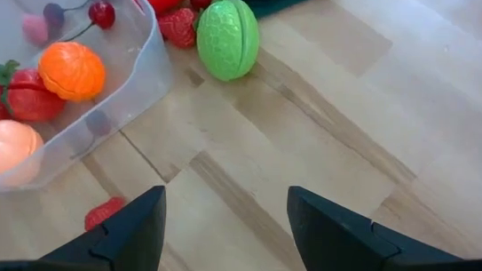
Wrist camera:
Input: If the orange ball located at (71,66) were turned to face away from the red strawberry located at (176,22), which way would it face in the image, left or right?
Output: left
Input: Suppose the orange ball was accidentally set down in the red strawberry located at (176,22)'s spot. To return it, should it go left or right in this view?
Output: left
Input: If the items were listed from top to bottom as they appear in the image, would the red strawberry located at (176,22) come after the orange ball?
Output: no
Input: In 'from the camera, the round lime-green toy fruit located at (227,28) is on the ___ of the small cherry located at (100,11)', which option is incorrect, right or left?
Output: left
Input: To centre the small cherry located at (100,11) in a zoomed-in view, which direction should the image itself be dragged, left or right?
Output: right
